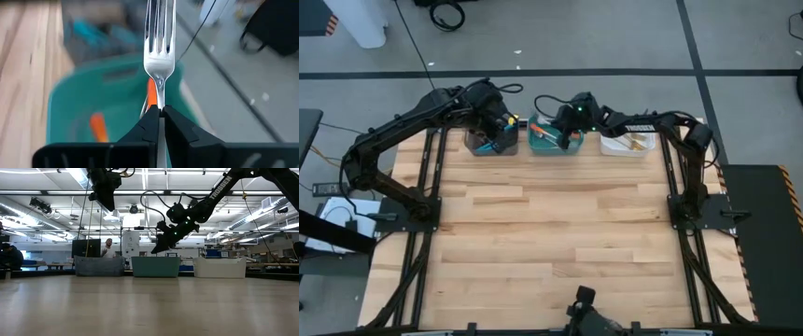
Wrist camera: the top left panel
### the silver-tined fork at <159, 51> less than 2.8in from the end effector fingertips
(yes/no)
yes

